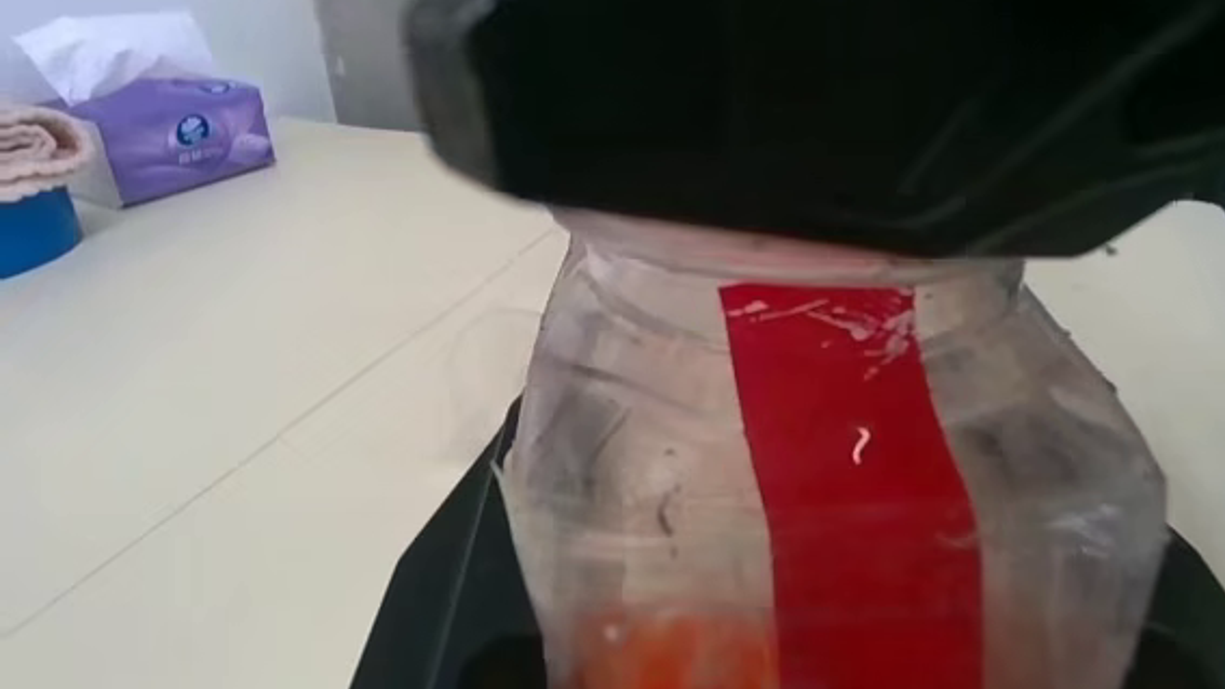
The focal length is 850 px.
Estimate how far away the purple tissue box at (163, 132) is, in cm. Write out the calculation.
Actual size: about 7.9 cm
Edge pixels: (151, 81), (178, 190)
Size in the image = sqrt((178 - 151)^2 + (190 - 81)^2) = 112 px
Distance from the camera = focal length * actual size / size in the image = 850 * 7.9 / 112 = 60.0 cm
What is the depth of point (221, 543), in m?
0.278
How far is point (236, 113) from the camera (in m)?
0.616
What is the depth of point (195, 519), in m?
0.289
